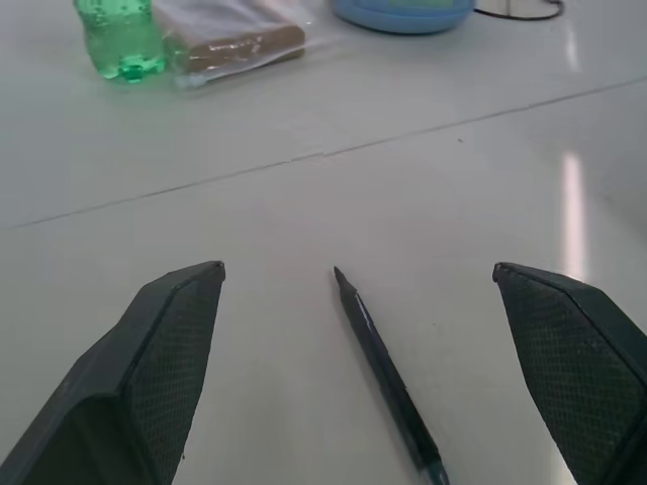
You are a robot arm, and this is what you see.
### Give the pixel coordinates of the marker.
(388, 380)

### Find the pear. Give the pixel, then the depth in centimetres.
I don't see a pear.

